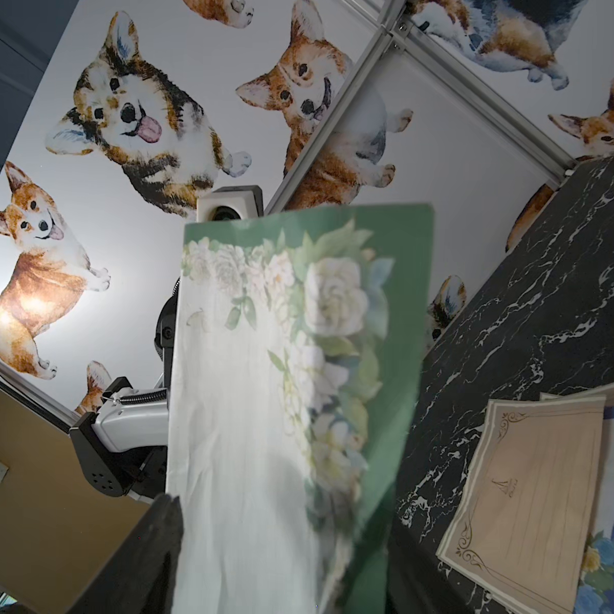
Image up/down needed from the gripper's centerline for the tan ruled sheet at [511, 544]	Down.
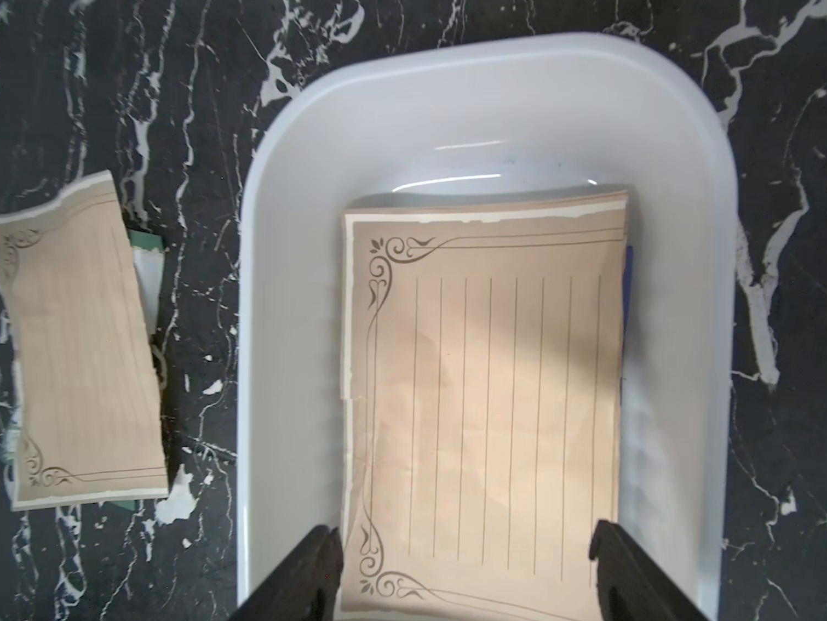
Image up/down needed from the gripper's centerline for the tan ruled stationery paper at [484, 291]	Up.
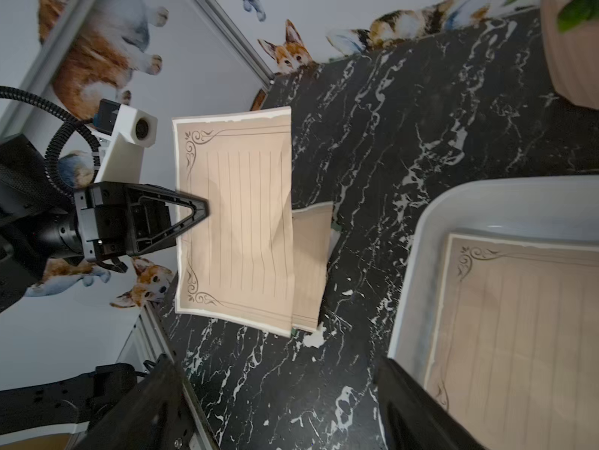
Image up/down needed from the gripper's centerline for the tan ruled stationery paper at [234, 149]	Up.
